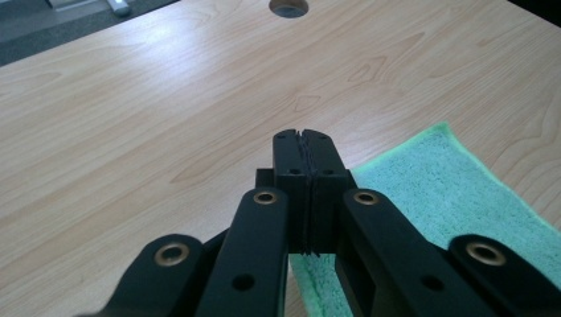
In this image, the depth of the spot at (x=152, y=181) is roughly 226 millimeters.
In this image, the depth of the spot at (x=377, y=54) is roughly 314 millimeters.
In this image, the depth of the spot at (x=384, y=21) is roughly 346 millimeters.
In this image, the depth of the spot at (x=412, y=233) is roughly 64 millimeters.
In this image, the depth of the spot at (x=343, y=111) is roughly 271 millimeters.
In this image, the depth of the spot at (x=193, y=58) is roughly 297 millimeters.
